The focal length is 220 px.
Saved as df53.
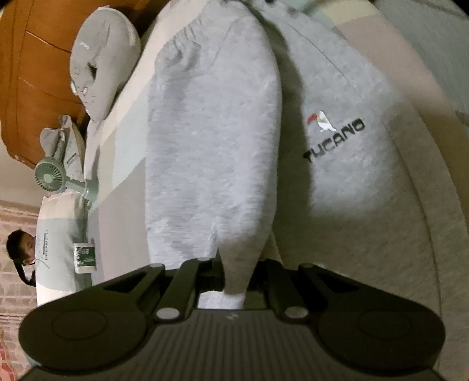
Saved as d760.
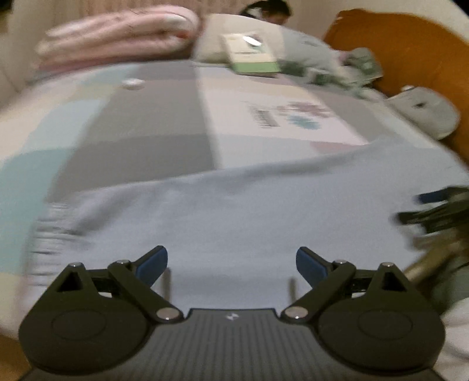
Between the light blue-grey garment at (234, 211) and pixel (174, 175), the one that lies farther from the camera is pixel (174, 175).
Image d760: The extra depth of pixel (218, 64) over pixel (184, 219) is 20.7 inches.
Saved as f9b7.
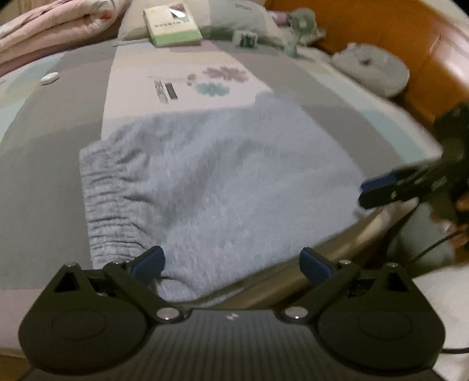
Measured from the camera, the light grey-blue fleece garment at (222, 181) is 8.5 inches away.
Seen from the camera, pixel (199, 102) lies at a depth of 13.9 inches.
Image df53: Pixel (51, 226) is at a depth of 21.3 inches.
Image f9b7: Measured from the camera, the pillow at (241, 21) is 25.9 inches away.
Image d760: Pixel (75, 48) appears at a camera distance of 25.0 inches.
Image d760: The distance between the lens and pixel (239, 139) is 13.3 inches.
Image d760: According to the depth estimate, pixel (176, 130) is 13.2 inches from the camera.
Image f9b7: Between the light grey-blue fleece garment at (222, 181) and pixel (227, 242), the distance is 2.5 inches.
